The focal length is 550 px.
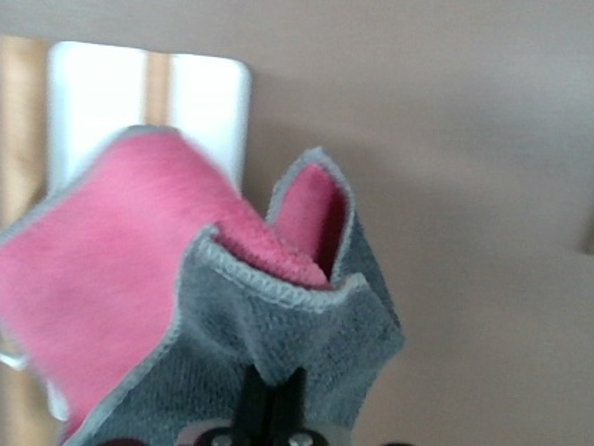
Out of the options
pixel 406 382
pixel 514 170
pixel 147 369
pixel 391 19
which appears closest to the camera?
pixel 147 369

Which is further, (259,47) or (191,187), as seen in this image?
(259,47)

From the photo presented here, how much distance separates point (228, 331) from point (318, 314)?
25mm

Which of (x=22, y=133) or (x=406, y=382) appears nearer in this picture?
(x=22, y=133)

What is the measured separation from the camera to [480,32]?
0.309m

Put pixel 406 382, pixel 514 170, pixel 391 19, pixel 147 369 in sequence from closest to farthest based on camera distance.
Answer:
pixel 147 369 → pixel 391 19 → pixel 514 170 → pixel 406 382

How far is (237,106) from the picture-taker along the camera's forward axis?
1.018 ft

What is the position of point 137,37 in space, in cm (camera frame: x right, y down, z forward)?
(-8.9, -10.3, 30.6)

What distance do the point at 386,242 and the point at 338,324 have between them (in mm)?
196

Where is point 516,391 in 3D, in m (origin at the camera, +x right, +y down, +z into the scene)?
(0.150, 0.115, 0.375)

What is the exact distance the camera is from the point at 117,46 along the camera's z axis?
30.7 cm

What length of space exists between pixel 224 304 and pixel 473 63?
0.778 ft

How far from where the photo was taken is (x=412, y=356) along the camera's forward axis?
36.6 cm

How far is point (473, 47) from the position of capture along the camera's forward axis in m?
0.312

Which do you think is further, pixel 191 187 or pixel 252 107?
pixel 252 107

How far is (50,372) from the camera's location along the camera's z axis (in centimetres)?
19.1

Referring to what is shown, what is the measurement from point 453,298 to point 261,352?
23.6 centimetres

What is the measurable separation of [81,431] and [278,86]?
8.57 inches

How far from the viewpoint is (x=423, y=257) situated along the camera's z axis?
1.137 feet

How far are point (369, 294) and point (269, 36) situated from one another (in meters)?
0.200

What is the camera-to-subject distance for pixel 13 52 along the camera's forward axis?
189 millimetres

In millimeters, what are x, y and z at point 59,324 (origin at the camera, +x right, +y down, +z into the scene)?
(-81, 34, 191)

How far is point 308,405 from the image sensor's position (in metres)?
0.161
